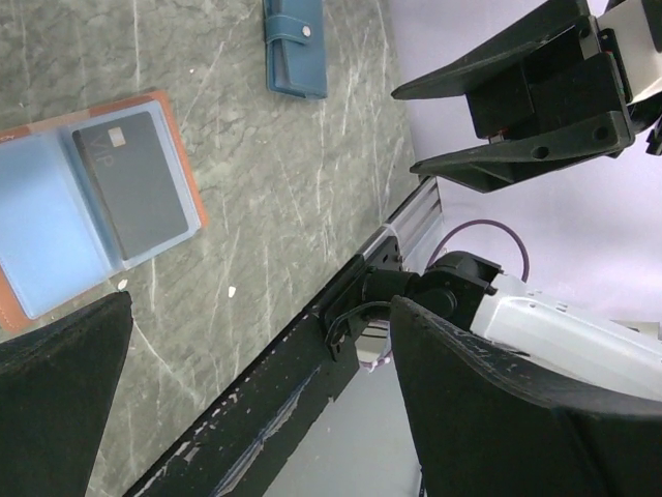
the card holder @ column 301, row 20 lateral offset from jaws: 25 millimeters to the right
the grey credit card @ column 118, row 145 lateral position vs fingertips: 95 millimeters to the left
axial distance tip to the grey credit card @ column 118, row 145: 147 millimeters
